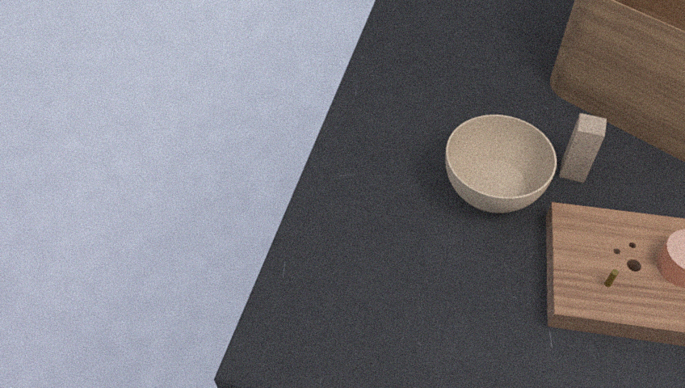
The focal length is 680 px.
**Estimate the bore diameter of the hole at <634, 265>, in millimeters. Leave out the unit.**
12

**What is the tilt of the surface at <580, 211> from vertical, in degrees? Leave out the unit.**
90

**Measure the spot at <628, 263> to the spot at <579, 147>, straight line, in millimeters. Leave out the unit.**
115

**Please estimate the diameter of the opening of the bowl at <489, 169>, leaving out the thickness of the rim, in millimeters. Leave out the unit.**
97

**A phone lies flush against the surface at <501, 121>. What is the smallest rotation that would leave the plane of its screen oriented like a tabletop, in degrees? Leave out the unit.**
87

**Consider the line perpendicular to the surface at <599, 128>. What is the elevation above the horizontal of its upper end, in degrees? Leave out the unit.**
90

